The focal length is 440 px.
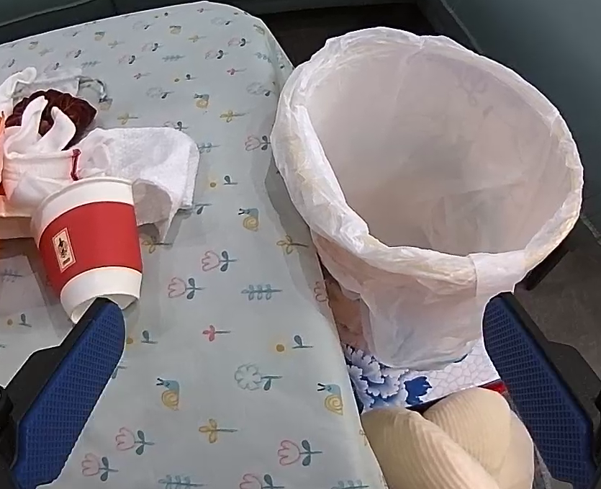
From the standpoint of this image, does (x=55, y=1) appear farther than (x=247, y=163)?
Yes

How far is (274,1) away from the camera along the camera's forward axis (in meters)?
0.875

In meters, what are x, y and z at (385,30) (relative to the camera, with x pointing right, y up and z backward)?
(0.078, 0.192, -0.367)

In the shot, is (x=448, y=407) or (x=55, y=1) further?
(x=55, y=1)

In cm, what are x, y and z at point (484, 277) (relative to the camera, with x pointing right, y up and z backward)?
(11.5, -2.3, -26.4)

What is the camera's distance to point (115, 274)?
26.0 cm

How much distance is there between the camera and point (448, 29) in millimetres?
773

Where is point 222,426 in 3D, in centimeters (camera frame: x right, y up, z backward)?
(-4.5, -10.8, -24.5)

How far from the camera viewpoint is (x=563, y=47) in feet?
1.694

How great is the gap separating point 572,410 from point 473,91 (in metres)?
0.395

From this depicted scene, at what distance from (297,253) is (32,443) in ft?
0.796

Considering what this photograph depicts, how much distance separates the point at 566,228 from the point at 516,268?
62 millimetres

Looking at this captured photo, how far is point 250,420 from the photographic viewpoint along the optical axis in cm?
24.7

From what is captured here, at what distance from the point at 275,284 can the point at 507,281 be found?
0.151 metres

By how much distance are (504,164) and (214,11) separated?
367 millimetres

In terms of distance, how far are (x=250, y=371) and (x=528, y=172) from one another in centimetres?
30.6

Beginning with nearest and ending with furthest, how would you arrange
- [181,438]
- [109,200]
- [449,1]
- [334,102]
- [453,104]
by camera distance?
[181,438]
[109,200]
[334,102]
[453,104]
[449,1]

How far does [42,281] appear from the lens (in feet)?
0.944

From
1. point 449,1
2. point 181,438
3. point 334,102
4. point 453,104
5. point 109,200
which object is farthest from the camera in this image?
point 449,1

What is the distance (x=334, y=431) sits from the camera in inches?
9.64

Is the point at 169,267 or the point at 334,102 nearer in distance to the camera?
the point at 169,267

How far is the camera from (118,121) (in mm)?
368

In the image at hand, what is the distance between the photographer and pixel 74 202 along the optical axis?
0.272 m
